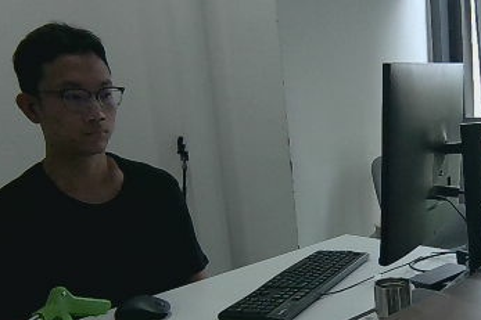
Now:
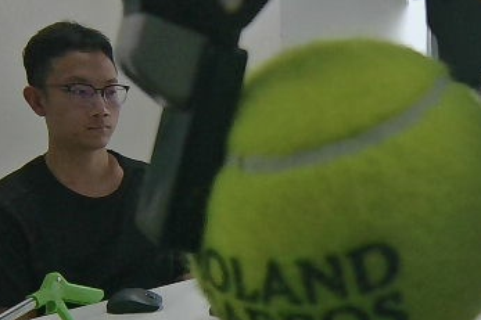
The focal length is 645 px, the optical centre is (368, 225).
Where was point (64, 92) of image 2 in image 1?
[58, 98]
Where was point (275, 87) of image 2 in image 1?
moved
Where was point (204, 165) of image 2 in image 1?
moved
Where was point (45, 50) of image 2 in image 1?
[35, 55]
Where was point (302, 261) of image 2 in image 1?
moved
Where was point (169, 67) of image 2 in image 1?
moved
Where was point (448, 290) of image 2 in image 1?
moved
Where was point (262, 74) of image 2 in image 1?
moved
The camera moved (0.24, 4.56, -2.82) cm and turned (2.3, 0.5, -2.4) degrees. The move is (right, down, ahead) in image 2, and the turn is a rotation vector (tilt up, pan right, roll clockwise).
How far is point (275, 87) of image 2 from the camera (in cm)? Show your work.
Same point in image 1: it moved, so can't triangulate
Estimated depth ≈ 14.6 cm
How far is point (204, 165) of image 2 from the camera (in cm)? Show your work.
Same point in image 1: it moved, so can't triangulate
Estimated depth ≈ 14.7 cm
